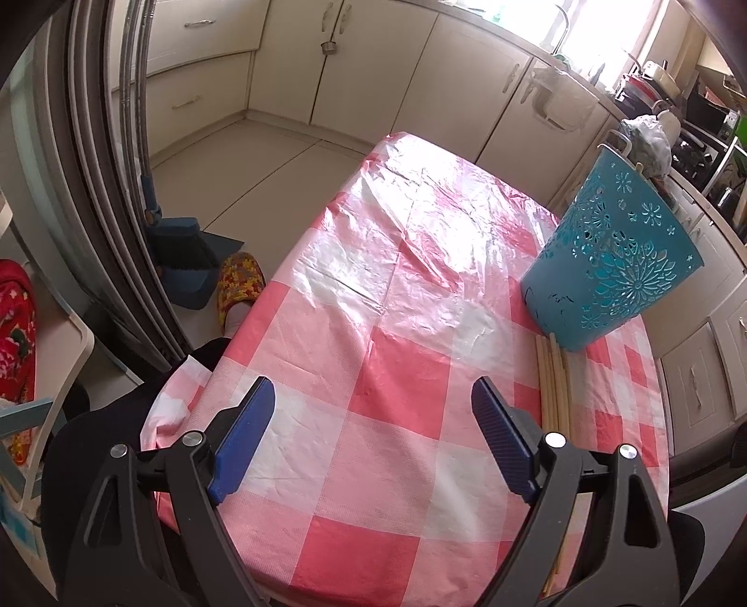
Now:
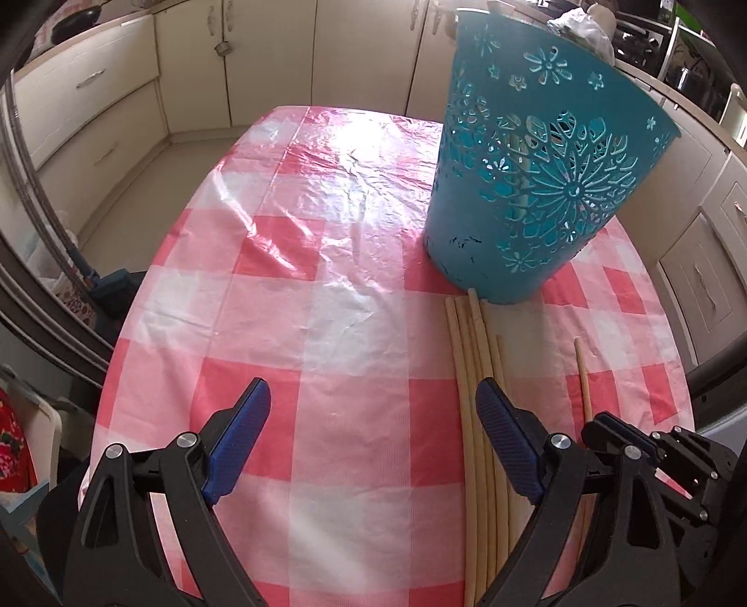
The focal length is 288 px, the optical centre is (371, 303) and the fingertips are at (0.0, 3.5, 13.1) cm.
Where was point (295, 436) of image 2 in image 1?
[445, 405]
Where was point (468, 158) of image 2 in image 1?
[586, 247]
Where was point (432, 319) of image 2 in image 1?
[527, 346]
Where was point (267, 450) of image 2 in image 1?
[424, 412]
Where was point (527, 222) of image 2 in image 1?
[606, 297]
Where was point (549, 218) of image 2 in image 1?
[619, 297]
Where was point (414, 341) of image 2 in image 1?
[517, 357]
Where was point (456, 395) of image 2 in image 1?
[539, 401]
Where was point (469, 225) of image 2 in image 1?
[569, 289]
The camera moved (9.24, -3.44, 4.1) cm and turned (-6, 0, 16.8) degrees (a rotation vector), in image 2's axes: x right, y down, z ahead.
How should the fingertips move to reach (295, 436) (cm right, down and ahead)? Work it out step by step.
In image 1: (445, 405)
Lens distortion: too large to triangulate
Estimated depth ≈ 12.1 cm
Right of the camera ≈ -3.5 cm
Down from the camera ≈ 6.2 cm
Offset = (right, down, depth) - fingertips = (-3.5, 6.2, 12.1) - (0.0, 3.5, 13.1) = (-3.5, 2.7, -1.0) cm
Would the fingertips close on that exact spot? no
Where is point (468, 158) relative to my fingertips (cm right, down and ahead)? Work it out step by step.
In image 1: (586, 247)
Lens distortion: too large to triangulate
Estimated depth ≈ 12.0 cm
Right of the camera ≈ 4.7 cm
Down from the camera ≈ -6.9 cm
Offset = (right, down, depth) - fingertips = (4.7, -6.9, 12.0) - (0.0, 3.5, 13.1) = (4.7, -10.4, -1.1) cm
Would the fingertips close on that exact spot? no
